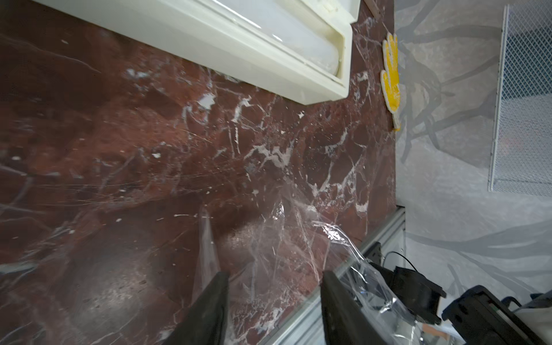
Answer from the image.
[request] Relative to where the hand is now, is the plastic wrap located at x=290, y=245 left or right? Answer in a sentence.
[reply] To grasp the plastic wrap located at x=290, y=245, the jaws have to slide right.
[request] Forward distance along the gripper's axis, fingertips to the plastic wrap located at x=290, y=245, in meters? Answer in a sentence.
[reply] The remaining forward travel before the fingers are even with the plastic wrap located at x=290, y=245 is 0.176 meters.
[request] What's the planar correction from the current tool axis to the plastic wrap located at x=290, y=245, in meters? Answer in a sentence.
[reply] The sideways and vertical offset from the gripper's axis to the plastic wrap located at x=290, y=245 is 0.026 meters right and 0.162 meters down.
